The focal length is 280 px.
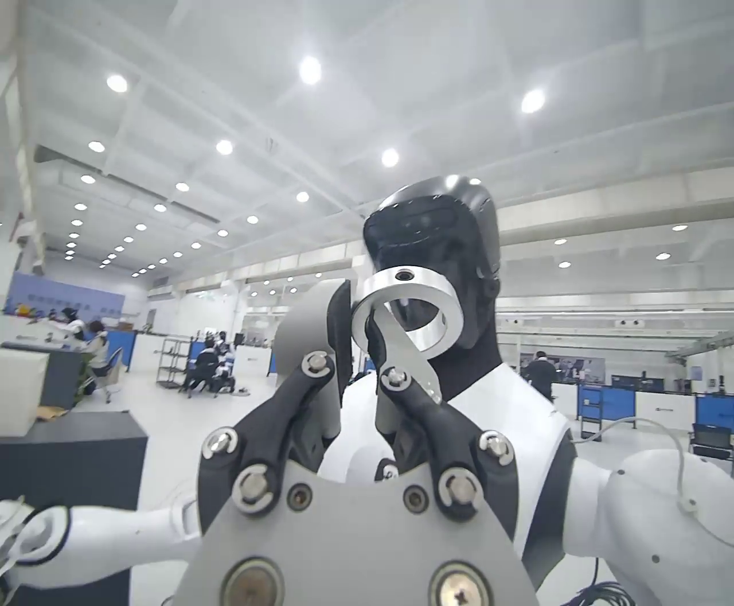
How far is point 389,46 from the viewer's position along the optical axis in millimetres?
2922

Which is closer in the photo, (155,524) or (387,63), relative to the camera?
(155,524)

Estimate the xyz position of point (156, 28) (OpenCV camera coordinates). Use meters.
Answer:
(-2.321, -3.201, 2.798)

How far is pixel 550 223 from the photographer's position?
16.025 ft

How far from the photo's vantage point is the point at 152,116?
3923 mm

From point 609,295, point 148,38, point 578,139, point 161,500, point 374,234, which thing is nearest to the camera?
point 374,234

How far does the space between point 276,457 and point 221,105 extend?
500.4 centimetres

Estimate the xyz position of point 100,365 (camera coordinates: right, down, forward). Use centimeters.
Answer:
(-373.0, 84.5, 376.8)

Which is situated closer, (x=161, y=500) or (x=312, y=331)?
(x=312, y=331)

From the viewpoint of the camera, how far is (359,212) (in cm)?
582.5

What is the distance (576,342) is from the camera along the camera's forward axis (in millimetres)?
6506

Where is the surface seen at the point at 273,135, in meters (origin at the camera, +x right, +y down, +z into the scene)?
(-1.288, -2.613, 4.083)

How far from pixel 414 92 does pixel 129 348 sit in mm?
6983

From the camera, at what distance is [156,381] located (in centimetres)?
542.0

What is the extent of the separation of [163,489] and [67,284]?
22.671ft

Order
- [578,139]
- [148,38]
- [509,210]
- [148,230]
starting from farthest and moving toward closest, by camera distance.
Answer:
[148,230], [509,210], [578,139], [148,38]

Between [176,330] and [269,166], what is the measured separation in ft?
15.096

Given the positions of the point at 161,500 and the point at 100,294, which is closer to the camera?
the point at 161,500

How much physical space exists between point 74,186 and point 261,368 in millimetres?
5714

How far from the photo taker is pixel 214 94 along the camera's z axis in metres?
3.551

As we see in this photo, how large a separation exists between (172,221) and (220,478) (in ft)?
26.427

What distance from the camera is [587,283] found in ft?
20.187

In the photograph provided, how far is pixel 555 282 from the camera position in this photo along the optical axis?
6.347 metres
